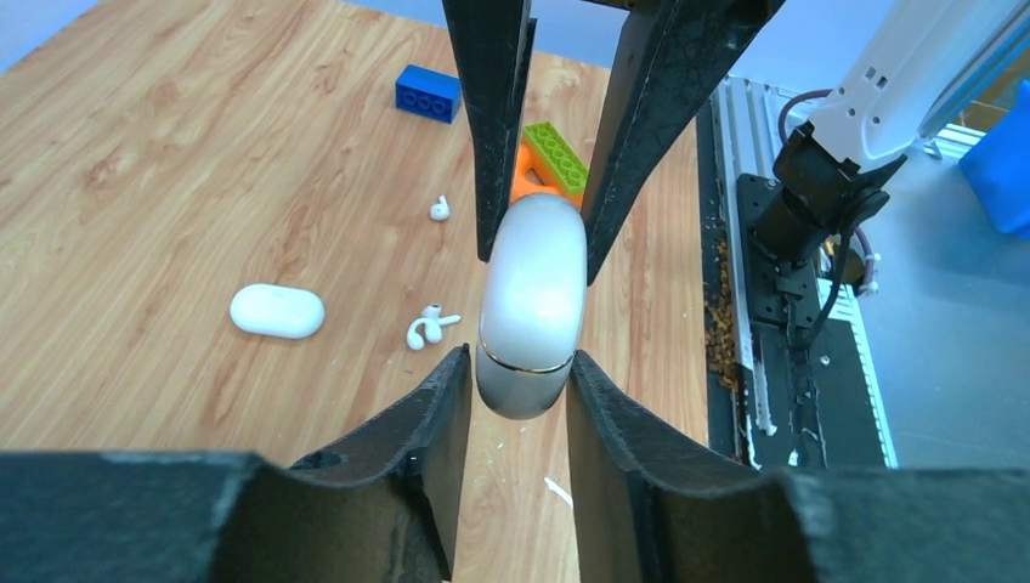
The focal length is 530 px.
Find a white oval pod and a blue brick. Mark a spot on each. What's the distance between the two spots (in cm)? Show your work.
White oval pod: pixel (535, 294), depth ≈ 10.6 cm
Blue brick: pixel (426, 88), depth ≈ 54.8 cm
Difference in the image plane ≈ 24.2 cm
Depth difference = 54.8 − 10.6 = 44.2 cm
Total distance = √(difference in the image plane² + depth difference²) = √(24.2² + 44.2²) = 50.4 cm
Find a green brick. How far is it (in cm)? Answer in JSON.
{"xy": [552, 151], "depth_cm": 52.6}
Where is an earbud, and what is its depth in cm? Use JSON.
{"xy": [441, 209], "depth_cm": 48.9}
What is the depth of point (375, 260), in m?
0.456
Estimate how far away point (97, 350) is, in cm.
37.3
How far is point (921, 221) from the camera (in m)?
0.614
